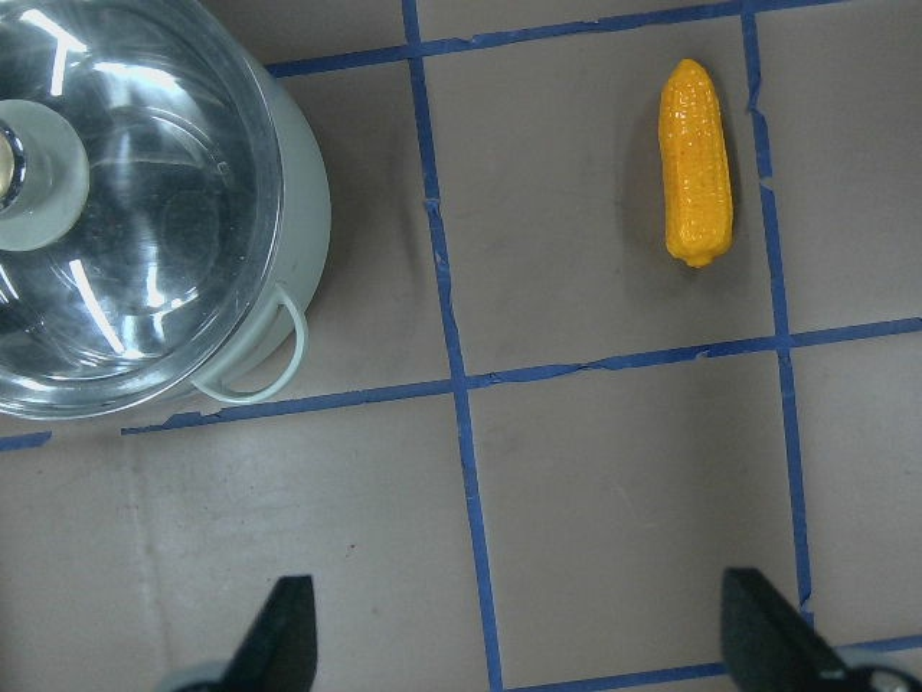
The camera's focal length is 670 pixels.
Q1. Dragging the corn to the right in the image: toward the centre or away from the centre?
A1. Away from the centre.

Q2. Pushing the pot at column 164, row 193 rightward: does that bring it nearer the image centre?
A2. Yes.

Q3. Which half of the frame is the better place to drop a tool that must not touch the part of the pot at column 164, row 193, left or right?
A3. Right.

